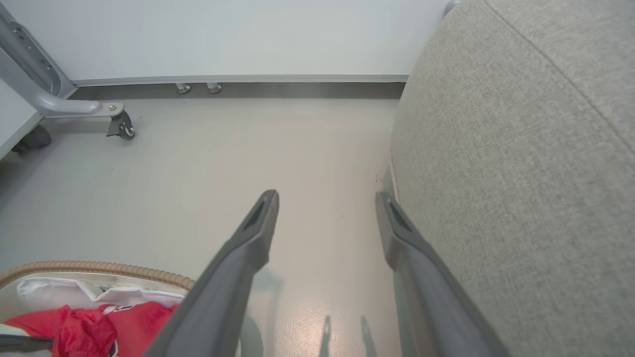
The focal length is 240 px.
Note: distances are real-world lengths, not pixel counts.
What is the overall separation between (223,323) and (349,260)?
38.0 cm

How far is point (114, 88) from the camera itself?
0.791 meters

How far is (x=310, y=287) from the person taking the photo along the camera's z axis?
401 millimetres

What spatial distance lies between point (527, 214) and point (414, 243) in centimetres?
9.3

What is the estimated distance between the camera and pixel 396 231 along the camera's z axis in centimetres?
8.3

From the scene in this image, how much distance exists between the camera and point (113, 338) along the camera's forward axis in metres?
0.259

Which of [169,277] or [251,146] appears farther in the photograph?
[251,146]

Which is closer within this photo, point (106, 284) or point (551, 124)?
point (551, 124)

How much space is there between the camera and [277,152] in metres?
0.586

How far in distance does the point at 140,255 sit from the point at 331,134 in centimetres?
48.5

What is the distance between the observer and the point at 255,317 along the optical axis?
1.241 ft

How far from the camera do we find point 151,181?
54.7 cm

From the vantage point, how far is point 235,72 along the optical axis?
0.622 m

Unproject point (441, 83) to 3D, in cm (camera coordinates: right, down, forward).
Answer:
(11.5, -10.7, 22.7)

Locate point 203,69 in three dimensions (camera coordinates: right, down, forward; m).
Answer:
(-0.302, -0.331, 0.622)

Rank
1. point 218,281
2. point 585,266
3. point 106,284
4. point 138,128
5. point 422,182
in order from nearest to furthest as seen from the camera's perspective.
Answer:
point 218,281 < point 585,266 < point 422,182 < point 106,284 < point 138,128

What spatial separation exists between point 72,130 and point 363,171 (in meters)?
0.839

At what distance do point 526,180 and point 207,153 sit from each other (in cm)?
61.2

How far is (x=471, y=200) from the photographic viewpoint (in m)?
0.164

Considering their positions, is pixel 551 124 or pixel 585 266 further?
pixel 551 124

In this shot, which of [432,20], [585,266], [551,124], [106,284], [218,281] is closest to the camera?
[218,281]

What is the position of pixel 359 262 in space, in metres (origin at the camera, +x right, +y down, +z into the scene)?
(0.069, 0.116, 0.422)

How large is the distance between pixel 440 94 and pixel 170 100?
0.787m
